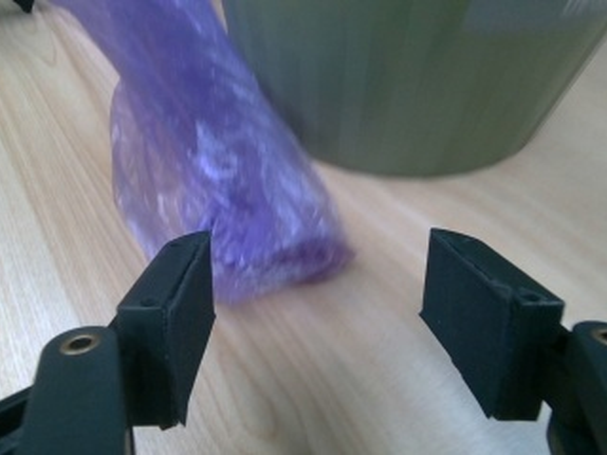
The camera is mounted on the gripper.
Operator: Is it pixel (114, 391) or the bucket located at (412, 86) that's farther from the camera?
Robot: the bucket located at (412, 86)
Operator: In this picture, how far from the camera is pixel (19, 54)? Report lengths in cm.
Robot: 25.2cm
Operator: Tell me the distance between the bucket located at (412, 86) and pixel (374, 150). Report lengths in cm.
Robot: 3.4cm
Operator: Along the viewing direction, how far away is pixel (374, 150)? Report lengths in cm.
Robot: 17.5cm
Operator: How far does pixel (562, 103) lie from the point of view of this shot? Report lengths in cm.
Robot: 21.8cm
Operator: What's the camera depth reading for pixel (298, 272)? Report lengths in cm.
Robot: 14.2cm
Operator: Which is the more distant of pixel (251, 419) and pixel (522, 327)?
Robot: pixel (251, 419)
